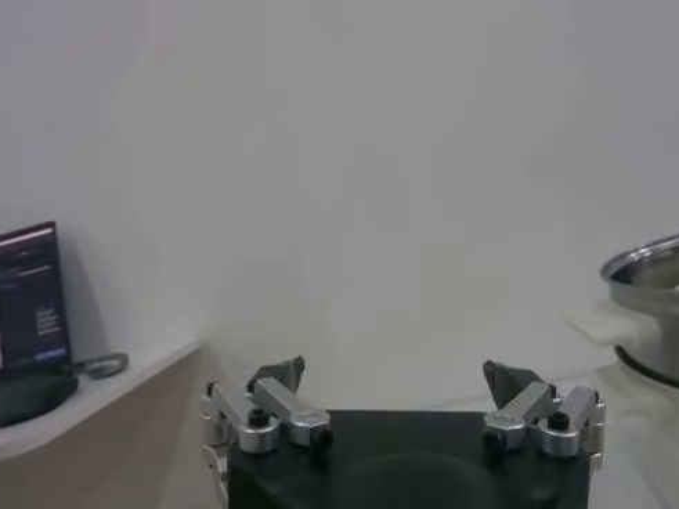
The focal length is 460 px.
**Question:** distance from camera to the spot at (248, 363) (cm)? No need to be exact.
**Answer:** ~82 centimeters

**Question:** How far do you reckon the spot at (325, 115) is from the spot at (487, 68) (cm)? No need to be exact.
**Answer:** ~26 centimeters

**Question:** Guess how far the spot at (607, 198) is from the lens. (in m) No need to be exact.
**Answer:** ~0.65 meters

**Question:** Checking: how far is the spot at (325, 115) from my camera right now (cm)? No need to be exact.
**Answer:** ~74 centimeters

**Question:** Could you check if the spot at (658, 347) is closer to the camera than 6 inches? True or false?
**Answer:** false

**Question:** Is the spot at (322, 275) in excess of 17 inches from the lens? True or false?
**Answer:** true

